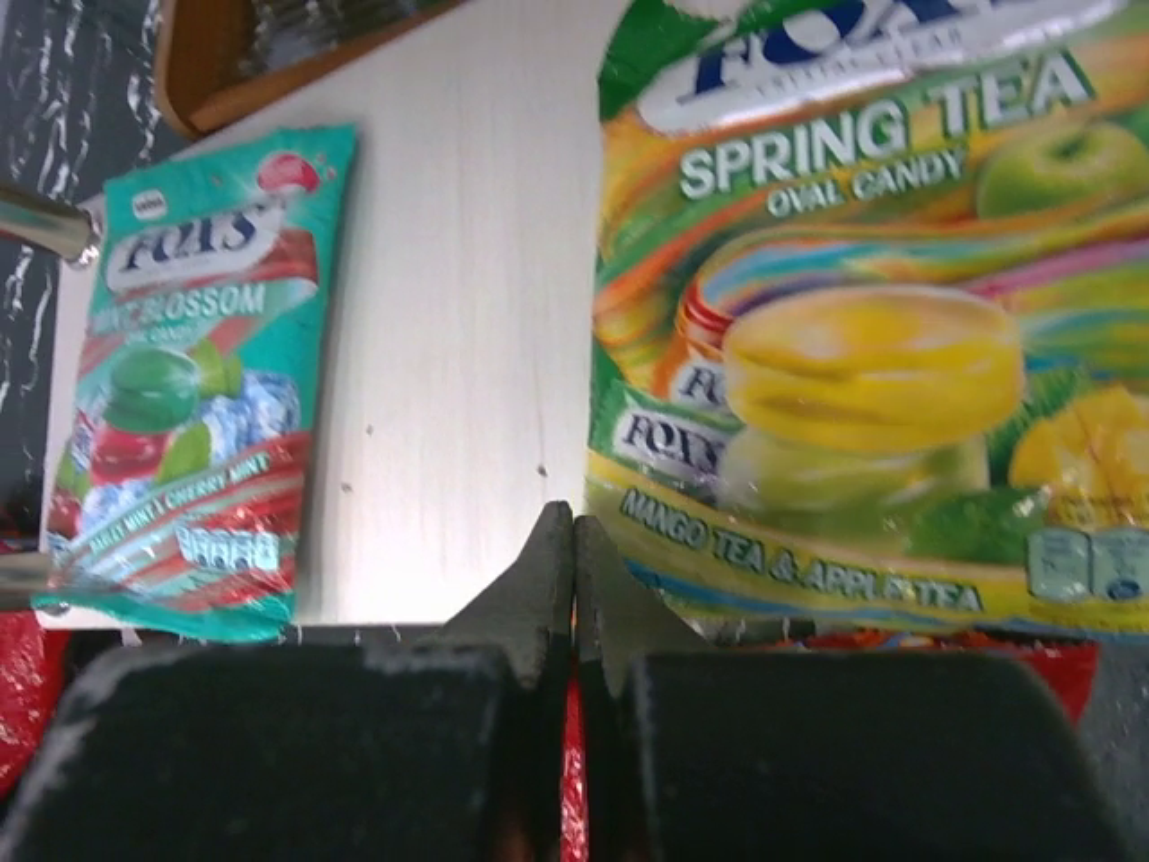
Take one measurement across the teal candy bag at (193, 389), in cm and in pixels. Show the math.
Physical size ~ 17.4 cm
Edge pixels: (162, 629), (225, 152)
Size in pixels = sqrt((225 - 162)**2 + (629 - 152)**2) = 481 px
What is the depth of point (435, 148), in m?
0.23
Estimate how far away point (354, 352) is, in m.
0.23
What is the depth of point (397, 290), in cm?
22.8
